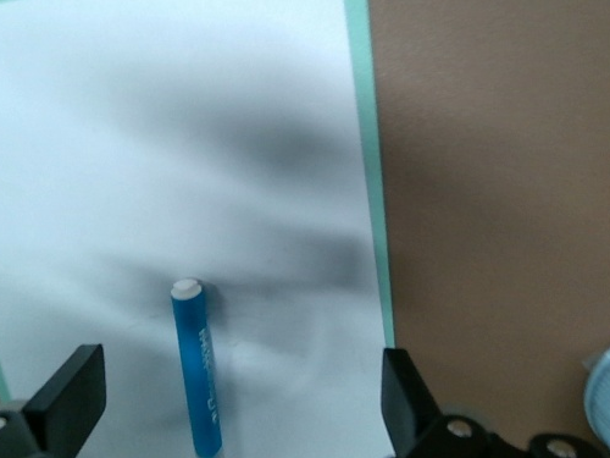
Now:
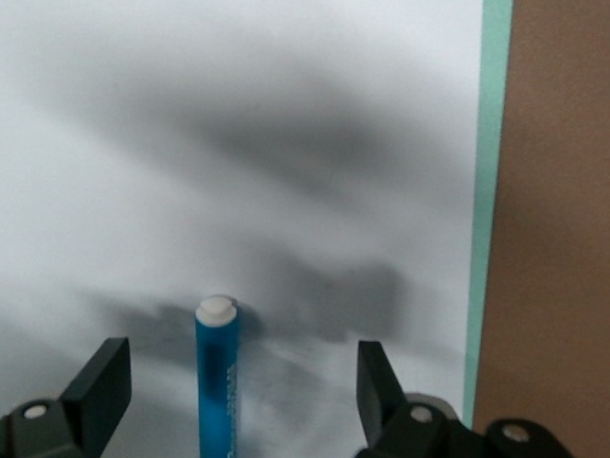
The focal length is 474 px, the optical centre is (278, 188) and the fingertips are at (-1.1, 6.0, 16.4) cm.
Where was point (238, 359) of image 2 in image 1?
[208, 323]
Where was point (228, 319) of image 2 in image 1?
[195, 293]
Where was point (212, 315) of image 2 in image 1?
[182, 291]
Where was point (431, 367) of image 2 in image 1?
[355, 311]
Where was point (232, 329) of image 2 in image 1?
[199, 300]
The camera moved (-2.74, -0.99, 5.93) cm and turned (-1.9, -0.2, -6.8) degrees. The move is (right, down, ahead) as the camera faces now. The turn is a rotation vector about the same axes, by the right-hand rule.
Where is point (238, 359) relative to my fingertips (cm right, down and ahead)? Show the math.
Same point in image 1: (208, 323)
Lens distortion: small
Corrected for the turn = (208, 323) rotated by (1.9, 0.2, 6.8) degrees = (196, 297)
Disparity in y = 297 − 359 = -62 px
Pixels from centre = 297 − 188 = 109 px
Depth = (focal length × move down − pixels from centre × move ahead) ÷ disparity = (474 × (-0.99) − 109 × 5.93) ÷ (-62) = (-469.26 − 646.37) ÷ (-62) = -1115.63 ÷ (-62) = 18.0 cm
Right of the camera = (x − centre x) × depth ÷ focal length = (238 − 278) × 18.0 ÷ 474 = -1.5 cm
Down from the camera = (y − centre y) × depth ÷ focal length = (359 − 188) × 18.0 ÷ 474 = 6.5 cm
From the fingertips = (right, down, depth) − fingertips = (-1.5, 6.5, 18.0) − (-1.1, 6.0, 16.4) = (-0.4, 0.5, 1.6) cm
Is that point where the fingertips would close? no
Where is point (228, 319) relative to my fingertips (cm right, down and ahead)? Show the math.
Same point in image 1: (195, 293)
Lens distortion: small
Corrected for the turn = (195, 293) rotated by (1.9, 0.2, 6.8) degrees = (186, 266)
Disparity in y = 266 − 319 = -53 px
Pixels from centre = 266 − 188 = 78 px
Depth = (focal length × move down − pixels from centre × move ahead) ÷ disparity = (474 × (-0.99) − 78 × 5.93) ÷ (-53) = (-469.26 − 462.54) ÷ (-53) = -931.8 ÷ (-53) = 17.6 cm
Right of the camera = (x − centre x) × depth ÷ focal length = (228 − 278) × 17.6 ÷ 474 = -1.9 cm
Down from the camera = (y − centre y) × depth ÷ focal length = (319 − 188) × 17.6 ÷ 474 = 4.9 cm
From the fingertips = (right, down, depth) − fingertips = (-1.9, 4.9, 17.6) − (-1.1, 6.0, 16.4) = (-0.8, -1.1, 1.2) cm
Is that point where the fingertips would close? maybe
